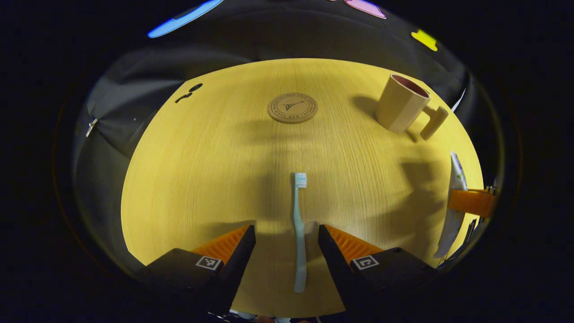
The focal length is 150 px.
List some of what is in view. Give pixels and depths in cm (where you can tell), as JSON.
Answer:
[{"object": "round cork coaster", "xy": [292, 107], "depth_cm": 24.4}, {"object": "pale blue toothbrush", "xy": [300, 228], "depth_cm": 14.6}, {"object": "yellow wooden table", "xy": [201, 170], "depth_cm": 19.5}, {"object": "cup", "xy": [401, 103]}, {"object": "toothpaste", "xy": [458, 180]}]

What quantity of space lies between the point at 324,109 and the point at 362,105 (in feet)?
0.29

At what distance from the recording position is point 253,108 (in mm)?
254

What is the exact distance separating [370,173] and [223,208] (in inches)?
8.15

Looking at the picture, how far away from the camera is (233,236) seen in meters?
0.11

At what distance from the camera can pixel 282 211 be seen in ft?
0.53

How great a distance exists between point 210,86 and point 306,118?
33.2 centimetres

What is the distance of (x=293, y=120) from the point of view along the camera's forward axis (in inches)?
8.93

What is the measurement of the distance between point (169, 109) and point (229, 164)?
0.35 meters

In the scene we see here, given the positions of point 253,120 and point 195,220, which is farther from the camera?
point 253,120

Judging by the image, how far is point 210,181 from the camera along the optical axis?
7.32 inches

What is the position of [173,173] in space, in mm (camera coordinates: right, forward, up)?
(-198, 196, -19)

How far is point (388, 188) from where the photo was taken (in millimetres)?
163

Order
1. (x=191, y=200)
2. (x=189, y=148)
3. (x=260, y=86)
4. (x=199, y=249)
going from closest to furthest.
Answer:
(x=199, y=249) < (x=191, y=200) < (x=189, y=148) < (x=260, y=86)

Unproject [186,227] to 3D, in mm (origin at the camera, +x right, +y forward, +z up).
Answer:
(-146, 153, -106)

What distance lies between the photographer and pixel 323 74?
1.027 ft

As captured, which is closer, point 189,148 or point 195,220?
point 195,220

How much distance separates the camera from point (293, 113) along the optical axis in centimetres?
23.5
